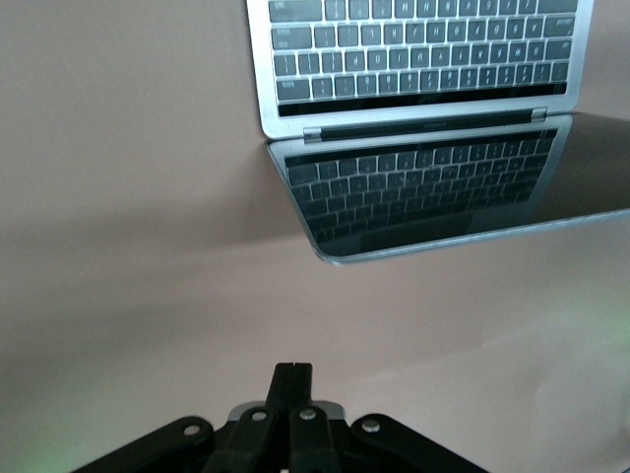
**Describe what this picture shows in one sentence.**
A black gripper at the bottom edge points toward an open silver laptop with dark keys, which appears upside down on a plain, pale surface and has its keyboard reflected in its dark screen.

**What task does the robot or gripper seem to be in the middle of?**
possibly closing or handling a laptop

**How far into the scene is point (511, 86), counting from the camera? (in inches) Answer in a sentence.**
Point (511, 86) sits about 13.5 in away.

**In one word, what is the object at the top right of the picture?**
laptop

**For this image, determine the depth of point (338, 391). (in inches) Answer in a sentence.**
It's 16.7 in away.

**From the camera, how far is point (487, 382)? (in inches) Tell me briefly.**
18.6 in from the camera.

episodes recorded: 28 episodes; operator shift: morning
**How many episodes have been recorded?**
28 episodes

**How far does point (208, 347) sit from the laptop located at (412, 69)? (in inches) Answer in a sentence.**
It's about 12.4 in.

